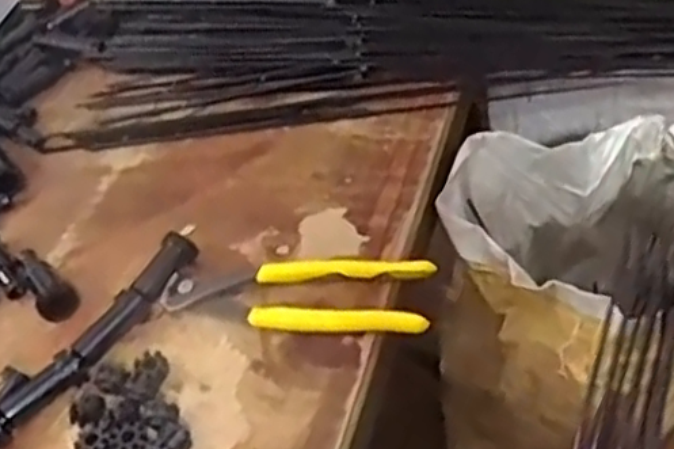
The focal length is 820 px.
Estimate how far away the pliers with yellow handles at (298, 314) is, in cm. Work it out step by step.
Edge pixels: (163, 311), (420, 314)
Actual span ~ 15.7 cm
Apparent span = sqrt((420 - 163)**2 + (314 - 311)**2) = 257 px
Distance = focal length * actual span / apparent span = 820 * 15.7 / 257 = 50.1 cm
